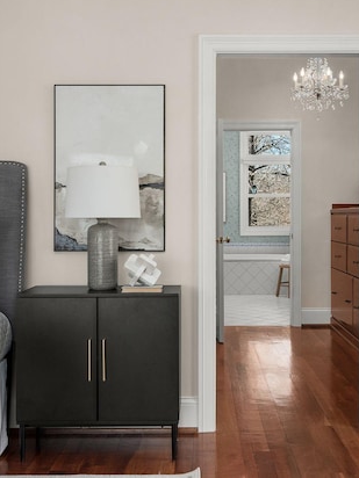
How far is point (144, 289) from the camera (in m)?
2.924
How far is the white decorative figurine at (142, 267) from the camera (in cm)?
297.9
